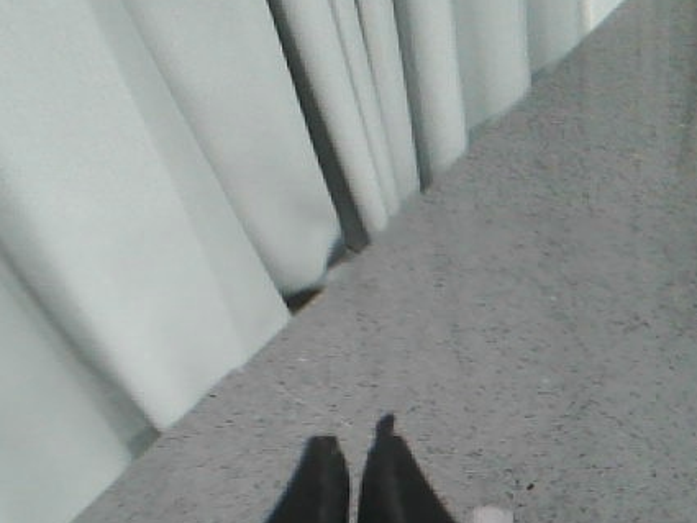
How far is the spot at (214, 143) from me, looking through this camera, in centimeters?
53.2
Is the separation between the spot at (663, 477) and the camera under 73 centimetres? True or false?
true
How distant is the spot at (681, 491) from the spot at (397, 399), in centimeters?
17.2
ok so the spot at (397, 399) and the spot at (561, 120), which one is further away from the camera in this shot
spot at (561, 120)
Which object lies further away from the lens, the spot at (171, 331) or the spot at (681, 491)?
spot at (171, 331)
